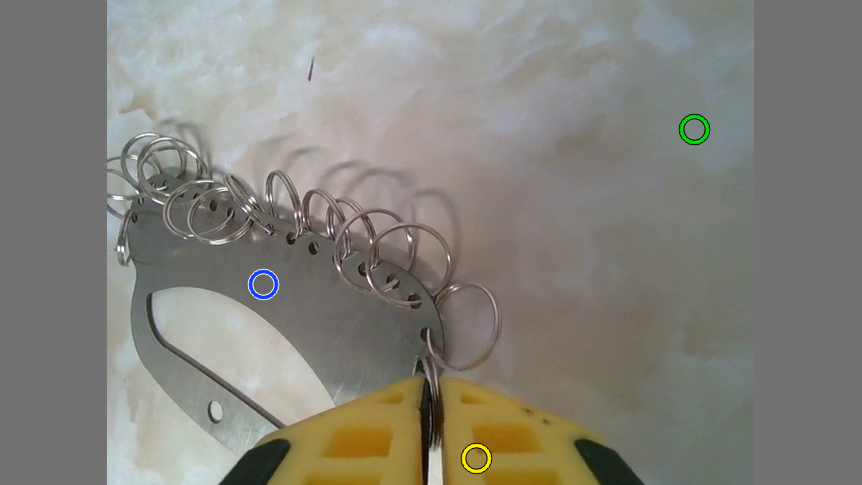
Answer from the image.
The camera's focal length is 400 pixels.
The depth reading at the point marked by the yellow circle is 59 mm.
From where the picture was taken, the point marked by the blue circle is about 136 mm away.
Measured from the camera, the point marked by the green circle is 86 mm away.
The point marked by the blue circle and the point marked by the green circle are 131 mm apart.
